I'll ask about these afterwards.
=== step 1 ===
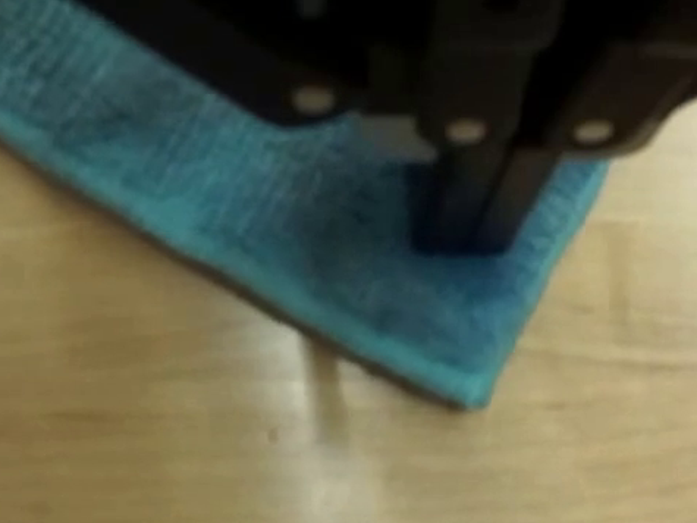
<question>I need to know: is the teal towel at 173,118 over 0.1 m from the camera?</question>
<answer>yes</answer>
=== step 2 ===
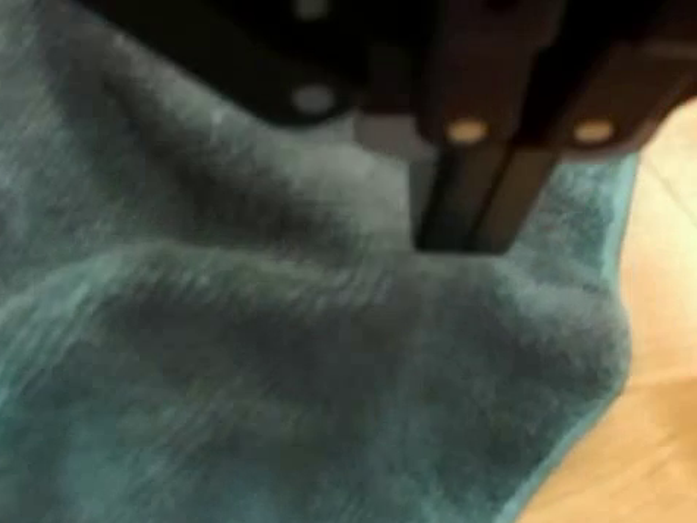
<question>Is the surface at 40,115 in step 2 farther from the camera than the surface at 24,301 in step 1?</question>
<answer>yes</answer>
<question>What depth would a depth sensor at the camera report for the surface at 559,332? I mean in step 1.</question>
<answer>0.173 m</answer>
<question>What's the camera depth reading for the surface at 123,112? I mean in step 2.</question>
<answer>0.183 m</answer>
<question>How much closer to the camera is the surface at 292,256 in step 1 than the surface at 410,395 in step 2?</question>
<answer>0.026 m</answer>
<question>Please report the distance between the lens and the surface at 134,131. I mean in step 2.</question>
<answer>0.183 m</answer>
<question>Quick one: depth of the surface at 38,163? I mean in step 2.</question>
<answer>0.179 m</answer>
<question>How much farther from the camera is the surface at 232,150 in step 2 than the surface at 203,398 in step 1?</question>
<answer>0.030 m</answer>
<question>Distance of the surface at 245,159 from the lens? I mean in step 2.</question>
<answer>0.182 m</answer>
